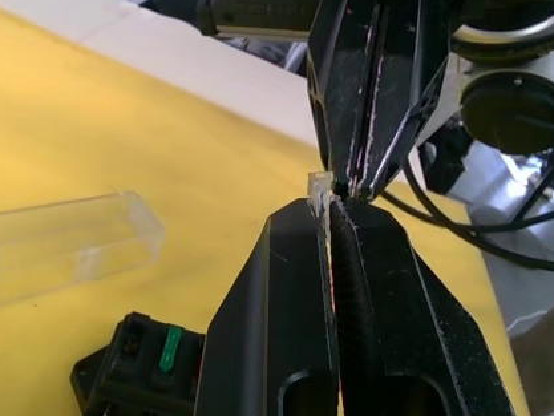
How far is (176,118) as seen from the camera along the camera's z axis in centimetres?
42.2

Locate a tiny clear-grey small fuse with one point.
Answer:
(319, 184)

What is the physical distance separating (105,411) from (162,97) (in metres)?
0.301

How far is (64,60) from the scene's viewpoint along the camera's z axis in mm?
430

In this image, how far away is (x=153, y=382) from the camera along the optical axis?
0.638 ft

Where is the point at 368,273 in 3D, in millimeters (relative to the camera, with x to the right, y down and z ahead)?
(12, 9, 71)

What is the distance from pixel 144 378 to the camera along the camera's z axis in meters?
0.196

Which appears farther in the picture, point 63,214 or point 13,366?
point 63,214

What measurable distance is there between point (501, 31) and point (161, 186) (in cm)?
21.7

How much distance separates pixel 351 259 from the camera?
0.248 feet

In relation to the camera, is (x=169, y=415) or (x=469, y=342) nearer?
(x=469, y=342)

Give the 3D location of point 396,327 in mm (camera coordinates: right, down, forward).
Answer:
(14, 14, 64)

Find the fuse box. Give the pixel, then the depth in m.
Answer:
[142, 392], 0.192 m

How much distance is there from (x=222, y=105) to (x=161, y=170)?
173 millimetres

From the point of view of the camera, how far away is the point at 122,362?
0.643ft

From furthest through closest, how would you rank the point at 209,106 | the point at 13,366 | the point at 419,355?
the point at 209,106 → the point at 13,366 → the point at 419,355

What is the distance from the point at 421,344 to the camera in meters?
0.063

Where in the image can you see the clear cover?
(59, 245)

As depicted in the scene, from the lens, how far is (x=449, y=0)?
129 millimetres

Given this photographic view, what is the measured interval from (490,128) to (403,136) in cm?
21.9
